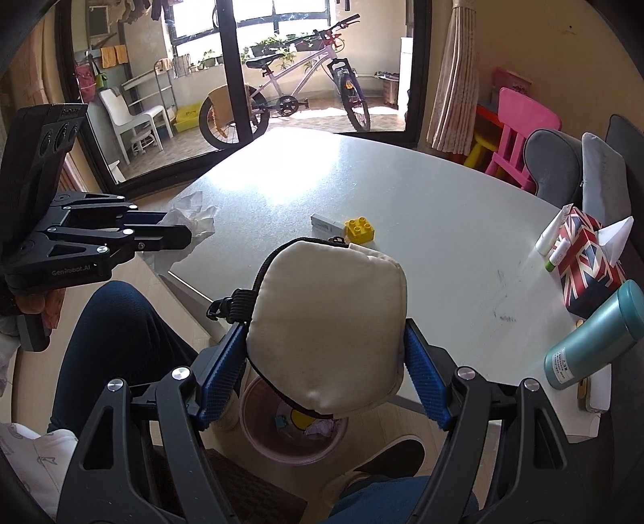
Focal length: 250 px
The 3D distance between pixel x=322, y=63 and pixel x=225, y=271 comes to 166 centimeters.
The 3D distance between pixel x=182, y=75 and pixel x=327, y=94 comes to 176 centimeters.
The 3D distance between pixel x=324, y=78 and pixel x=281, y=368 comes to 292 centimeters.
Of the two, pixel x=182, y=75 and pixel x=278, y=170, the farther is pixel x=182, y=75.
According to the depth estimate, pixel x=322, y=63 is 129 centimeters from the camera.
